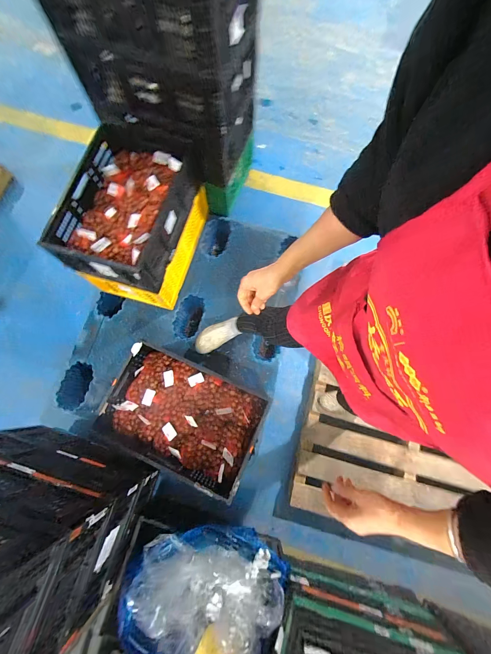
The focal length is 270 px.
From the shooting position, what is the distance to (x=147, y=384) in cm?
117.3

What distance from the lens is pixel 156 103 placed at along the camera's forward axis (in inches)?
40.88

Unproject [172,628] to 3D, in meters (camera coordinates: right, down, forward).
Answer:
(-0.251, 1.040, 0.947)

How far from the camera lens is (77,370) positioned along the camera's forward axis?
4.310 feet

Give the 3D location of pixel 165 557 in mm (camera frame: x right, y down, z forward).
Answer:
(-284, 818, 973)

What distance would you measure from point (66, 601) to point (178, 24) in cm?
154.5

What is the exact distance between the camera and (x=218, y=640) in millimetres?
910

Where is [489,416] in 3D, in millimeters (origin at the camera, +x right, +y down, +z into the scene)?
(152, 56, 171)

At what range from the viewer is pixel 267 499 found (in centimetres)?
132.7

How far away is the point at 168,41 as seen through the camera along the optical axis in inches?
32.66

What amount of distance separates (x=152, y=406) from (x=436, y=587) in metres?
1.39

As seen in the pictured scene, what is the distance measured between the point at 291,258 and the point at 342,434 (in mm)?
1033

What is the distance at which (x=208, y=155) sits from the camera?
45.24 inches

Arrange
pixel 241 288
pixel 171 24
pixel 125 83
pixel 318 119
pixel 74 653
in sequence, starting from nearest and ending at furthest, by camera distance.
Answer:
pixel 241 288 → pixel 171 24 → pixel 125 83 → pixel 74 653 → pixel 318 119

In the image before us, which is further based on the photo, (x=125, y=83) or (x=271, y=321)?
(x=125, y=83)

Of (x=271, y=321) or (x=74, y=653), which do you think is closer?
(x=271, y=321)

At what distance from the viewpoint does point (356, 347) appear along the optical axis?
474 millimetres

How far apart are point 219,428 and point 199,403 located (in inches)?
5.12

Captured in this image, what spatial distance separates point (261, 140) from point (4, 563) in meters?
2.10

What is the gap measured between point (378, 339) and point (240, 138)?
1.30 m

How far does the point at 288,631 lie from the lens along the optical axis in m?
0.90

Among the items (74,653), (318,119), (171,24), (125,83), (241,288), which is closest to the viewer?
(241,288)

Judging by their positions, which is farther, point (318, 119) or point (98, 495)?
point (318, 119)
